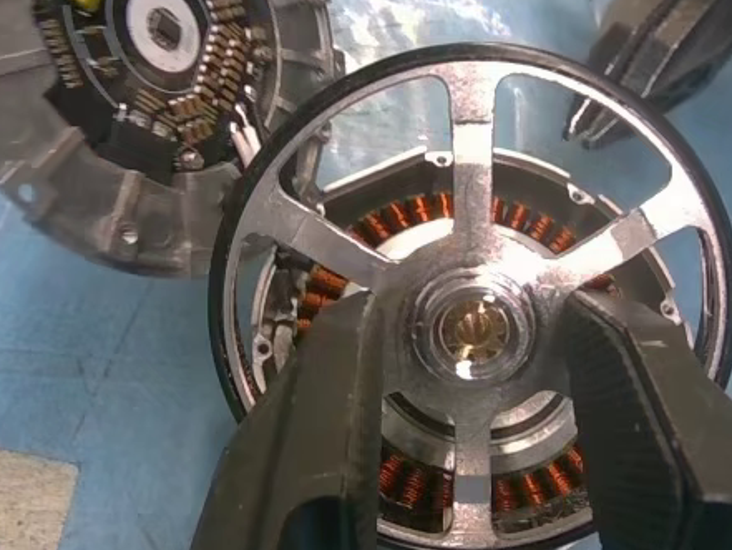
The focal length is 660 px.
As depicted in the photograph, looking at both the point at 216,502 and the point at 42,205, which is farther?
the point at 42,205

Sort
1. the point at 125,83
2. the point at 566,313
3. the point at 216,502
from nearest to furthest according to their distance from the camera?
the point at 216,502 < the point at 566,313 < the point at 125,83

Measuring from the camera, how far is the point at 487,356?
97 millimetres

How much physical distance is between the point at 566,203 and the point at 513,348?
32 mm

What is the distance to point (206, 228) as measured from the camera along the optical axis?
121mm

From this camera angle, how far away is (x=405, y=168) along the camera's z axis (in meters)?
0.121

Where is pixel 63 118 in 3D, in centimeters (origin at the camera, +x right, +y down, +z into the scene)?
(-4.9, -2.5, 10.9)

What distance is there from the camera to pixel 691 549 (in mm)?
59

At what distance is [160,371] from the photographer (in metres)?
0.158

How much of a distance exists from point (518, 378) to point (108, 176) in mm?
74

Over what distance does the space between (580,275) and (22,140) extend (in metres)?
0.086

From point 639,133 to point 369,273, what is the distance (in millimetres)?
45

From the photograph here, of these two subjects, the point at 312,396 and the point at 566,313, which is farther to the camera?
the point at 566,313

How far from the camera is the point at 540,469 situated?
110mm

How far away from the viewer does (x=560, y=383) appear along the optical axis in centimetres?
9.8

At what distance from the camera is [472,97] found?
92 millimetres

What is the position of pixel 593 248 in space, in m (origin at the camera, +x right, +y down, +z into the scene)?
(0.033, -0.004, 0.095)

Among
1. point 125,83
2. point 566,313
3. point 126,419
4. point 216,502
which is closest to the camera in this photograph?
point 216,502

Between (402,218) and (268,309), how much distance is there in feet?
0.098

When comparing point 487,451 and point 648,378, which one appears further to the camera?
point 487,451

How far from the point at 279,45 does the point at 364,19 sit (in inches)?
3.48

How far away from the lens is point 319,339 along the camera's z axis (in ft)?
0.259

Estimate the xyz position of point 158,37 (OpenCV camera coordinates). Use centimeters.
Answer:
(-3.9, -4.4, 12.5)
